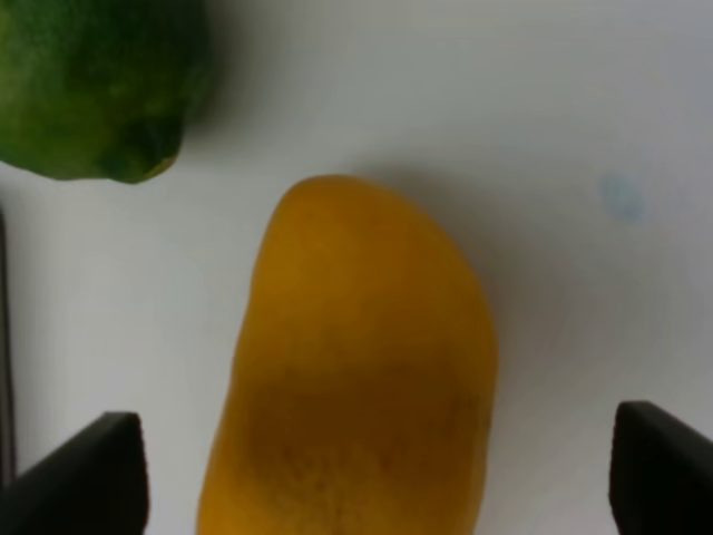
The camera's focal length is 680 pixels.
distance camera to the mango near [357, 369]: 0.14 meters
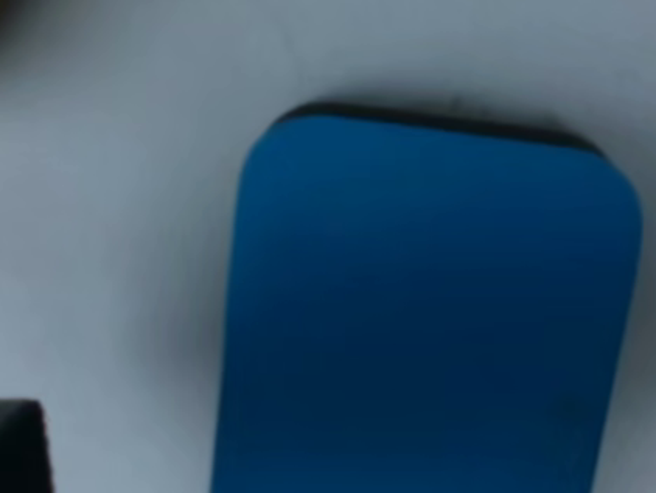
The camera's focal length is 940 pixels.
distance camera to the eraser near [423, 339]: 0.14 meters
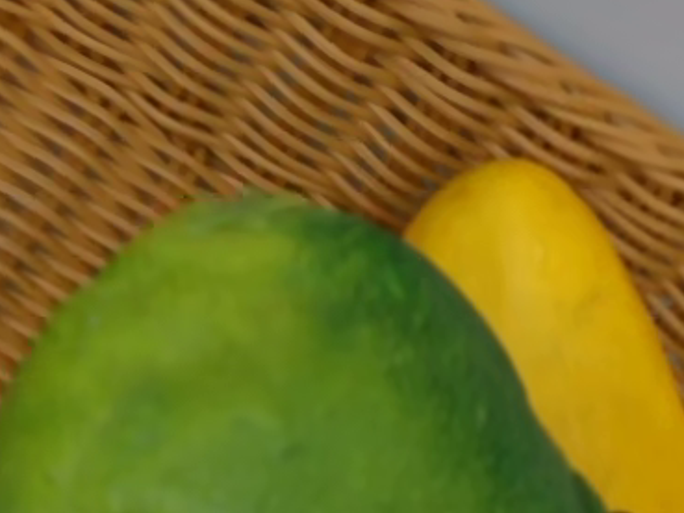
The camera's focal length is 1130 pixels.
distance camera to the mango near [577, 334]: 0.19 meters
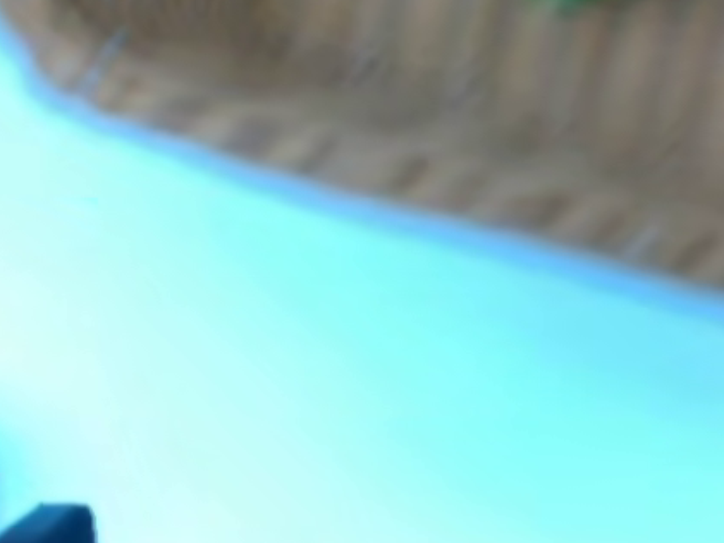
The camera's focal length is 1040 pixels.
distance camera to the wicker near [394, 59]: 0.26 meters
